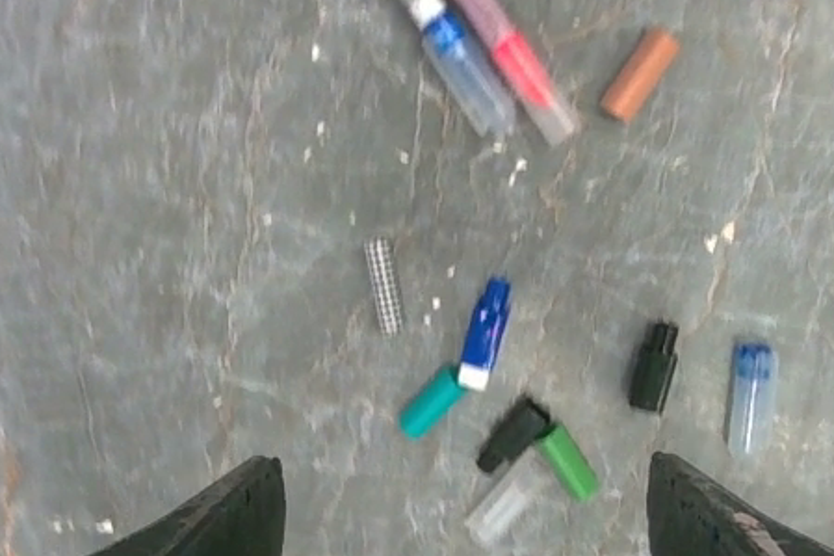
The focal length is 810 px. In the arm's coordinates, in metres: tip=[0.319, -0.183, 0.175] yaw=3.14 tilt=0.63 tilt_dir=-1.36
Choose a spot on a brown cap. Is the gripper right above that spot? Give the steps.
Brown cap: at (641, 73)
Where the gripper would land: (533, 305)
Error right in the picture ≈ 0.036 m
Error up in the picture ≈ 0.082 m
Picture right, in the arm's axes = (cos(yaw), sin(yaw)) = (cos(3.14), sin(3.14)) = (-1.000, 0.002)
Picture up, in the arm's axes = (-sin(yaw), cos(yaw)) = (-0.002, -1.000)
Move = error right × picture right + error up × picture up = 0.036 × (-1.000, 0.002) + 0.082 × (-0.002, -1.000) = (-0.036, -0.082) m
Goal = tip + move = (0.319, -0.183) + (-0.036, -0.082) = (0.283, -0.265) m
Length of the move = √((-0.036)² + (-0.082)²) = 0.090 m
Lined up (within 0.02 m)? 0.090 ≥ 0.02, so no
